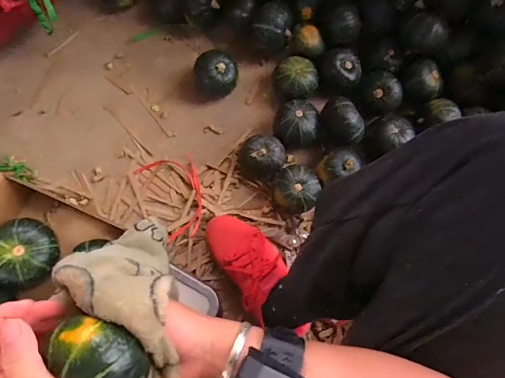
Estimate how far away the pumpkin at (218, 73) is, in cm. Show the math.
Edge pixels: (214, 48), (214, 99)
Physical span ≈ 9.1 cm
Apparent span = 99 - 48 = 51 px
Focal length ≈ 360 px
Distance from the camera = focal length × physical span / apparent span = 360 × 9.1 / 51 = 64.2 cm
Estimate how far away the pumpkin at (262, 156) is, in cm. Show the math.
Edge pixels: (237, 159), (286, 159)
Physical span ≈ 8.5 cm
Apparent span = 286 - 237 = 49 px
Distance from the camera = focal length × physical span / apparent span = 360 × 8.5 / 49 = 62.4 cm
